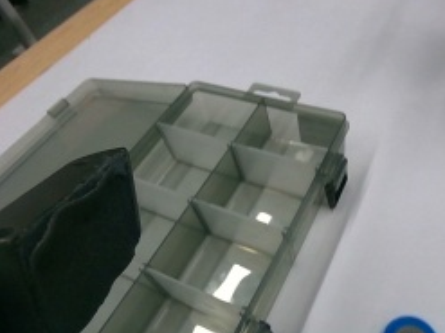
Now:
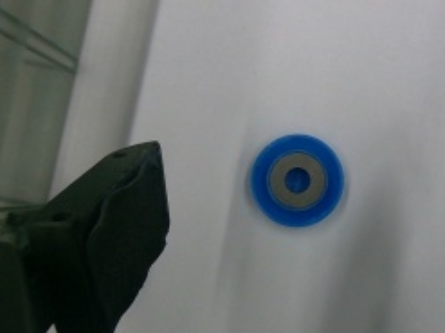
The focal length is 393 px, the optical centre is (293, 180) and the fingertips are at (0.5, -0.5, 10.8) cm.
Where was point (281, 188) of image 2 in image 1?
out of view
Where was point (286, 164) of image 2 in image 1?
[405, 330]
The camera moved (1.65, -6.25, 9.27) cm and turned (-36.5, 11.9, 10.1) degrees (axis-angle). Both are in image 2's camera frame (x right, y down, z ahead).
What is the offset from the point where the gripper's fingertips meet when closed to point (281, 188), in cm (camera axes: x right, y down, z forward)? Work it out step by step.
Same point in image 1: out of view, so can't triangulate
Depth by eye ≈ 12.4 cm
Right of the camera = (x − centre x) × depth / focal length = (281 − 293) × 12.4 / 393 = -0.4 cm
Down from the camera = (y − centre y) × depth / focal length = (188 − 180) × 12.4 / 393 = 0.3 cm
From the fingertips = (right, down, depth) − fingertips = (-0.4, 0.3, 12.4) − (0.5, -0.5, 10.8) = (-0.9, 0.8, 1.6) cm
Would closing now pinch that exact spot? maybe
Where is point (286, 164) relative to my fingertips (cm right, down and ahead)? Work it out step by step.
Same point in image 1: (405, 330)
Lens distortion: small
Without the rotation = (405, 330) rotated by (36.5, -11.9, -10.1) degrees = (318, 56)
Shift in y = 56 − 164 = -108 px
Pixels from centre = 56 − 180 = -124 px
Depth = (focal length × move down − pixels from centre × move ahead) / shift = (393 × (-6.25) − (-124) × 9.27) / (-108) = (-2456.25 − (-1149.48)) / (-108) = -1306.77 / (-108) = 12.1 cm
Right of the camera = (x − centre x) × depth / focal length = (286 − 293) × 12.1 / 393 = -0.2 cm
Down from the camera = (y − centre y) × depth / focal length = (164 − 180) × 12.1 / 393 = -0.5 cm
From the fingertips = (right, down, depth) − fingertips = (-0.2, -0.5, 12.1) − (0.5, -0.5, 10.8) = (-0.7, 0.0, 1.3) cm
Would closing now pinch that exact spot? maybe
